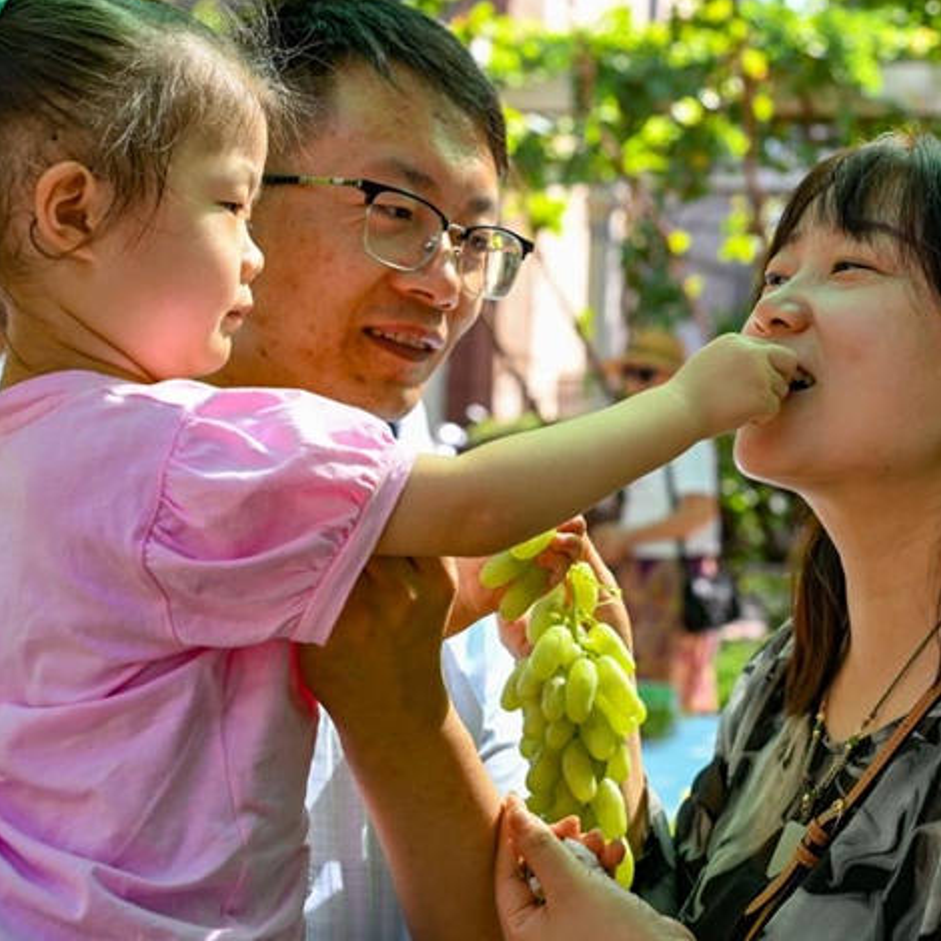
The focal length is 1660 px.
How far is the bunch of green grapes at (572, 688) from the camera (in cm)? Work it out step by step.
Edge pixels: (547, 531), (627, 888)
Actual span ≈ 38.6 cm
Span in the image = √((627 - 547)² + (888 - 531)²) = 366 px
Depth = focal length × actual span / span in the image = 1660 × 38.6 / 366 = 175.1 cm
